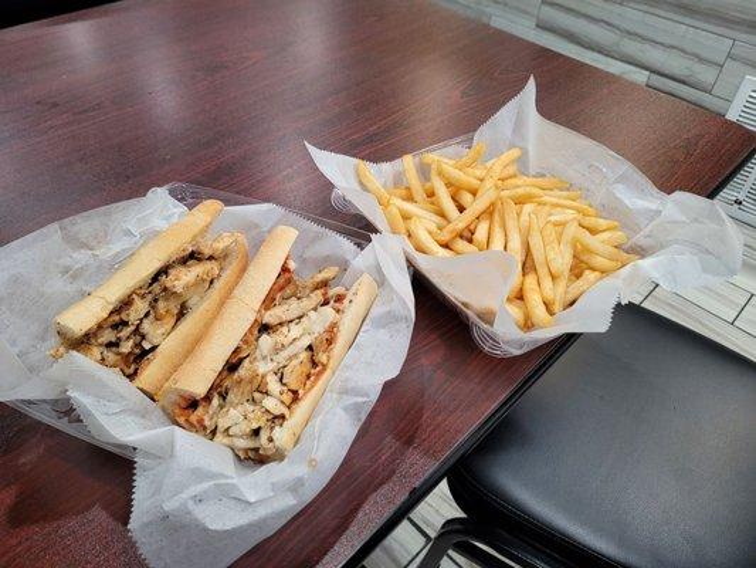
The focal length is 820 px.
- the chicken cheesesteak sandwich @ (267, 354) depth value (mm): 481
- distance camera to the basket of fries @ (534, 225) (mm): 569
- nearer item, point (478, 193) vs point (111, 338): point (111, 338)
